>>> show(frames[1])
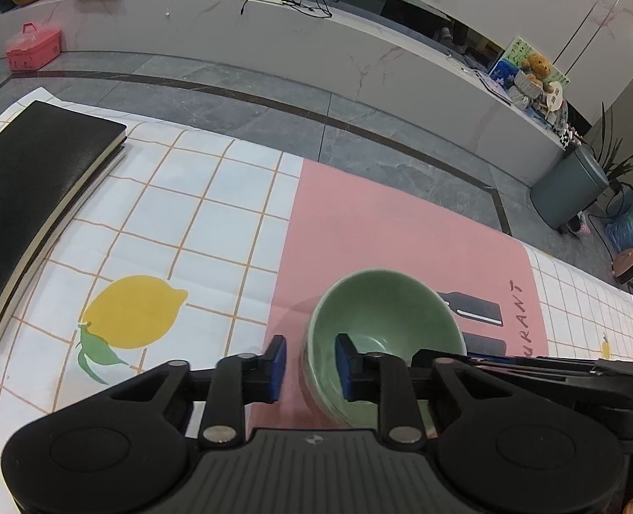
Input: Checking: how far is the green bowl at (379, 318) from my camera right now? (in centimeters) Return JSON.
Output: {"estimate_cm": 18.8}
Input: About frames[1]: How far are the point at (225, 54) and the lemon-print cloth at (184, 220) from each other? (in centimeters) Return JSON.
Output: {"estimate_cm": 115.7}
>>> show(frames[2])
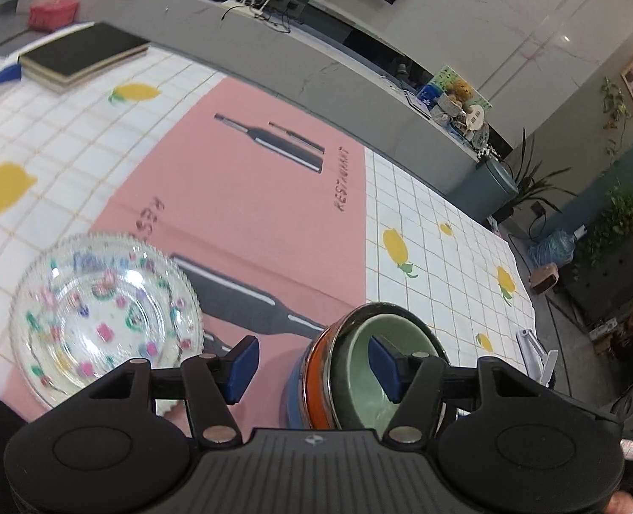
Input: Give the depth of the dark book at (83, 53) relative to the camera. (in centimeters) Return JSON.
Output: {"estimate_cm": 30.5}
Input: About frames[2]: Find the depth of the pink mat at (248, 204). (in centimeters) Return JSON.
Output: {"estimate_cm": 34.5}
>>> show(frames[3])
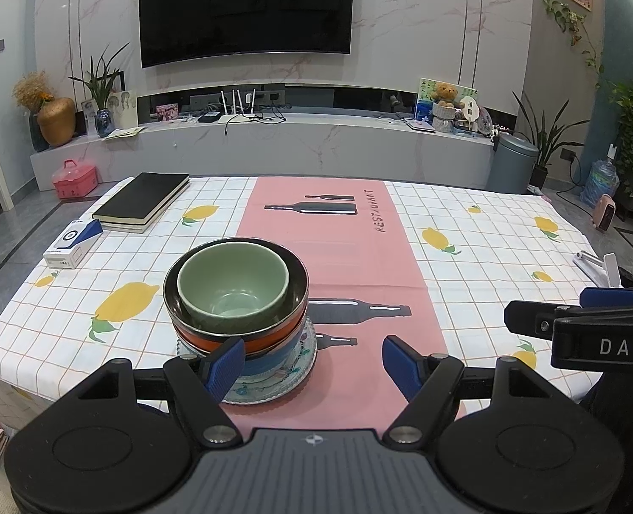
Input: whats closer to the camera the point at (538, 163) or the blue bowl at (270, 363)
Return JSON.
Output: {"estimate": "blue bowl at (270, 363)"}
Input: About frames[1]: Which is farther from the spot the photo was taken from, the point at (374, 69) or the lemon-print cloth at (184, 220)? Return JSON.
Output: {"estimate": "point at (374, 69)"}
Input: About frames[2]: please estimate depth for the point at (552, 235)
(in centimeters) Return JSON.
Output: {"estimate_cm": 205.5}
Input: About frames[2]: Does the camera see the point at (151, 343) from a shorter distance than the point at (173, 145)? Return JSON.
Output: {"estimate": true}
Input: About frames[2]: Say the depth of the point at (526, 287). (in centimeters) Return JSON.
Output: {"estimate_cm": 180.8}
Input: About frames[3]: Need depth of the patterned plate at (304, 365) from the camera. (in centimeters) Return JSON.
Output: {"estimate_cm": 30.2}
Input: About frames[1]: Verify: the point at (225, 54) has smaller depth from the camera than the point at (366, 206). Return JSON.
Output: {"estimate": false}
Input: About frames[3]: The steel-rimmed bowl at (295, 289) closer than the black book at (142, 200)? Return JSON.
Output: {"estimate": true}
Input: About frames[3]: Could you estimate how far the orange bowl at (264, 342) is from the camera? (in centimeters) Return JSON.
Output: {"estimate_cm": 23.0}
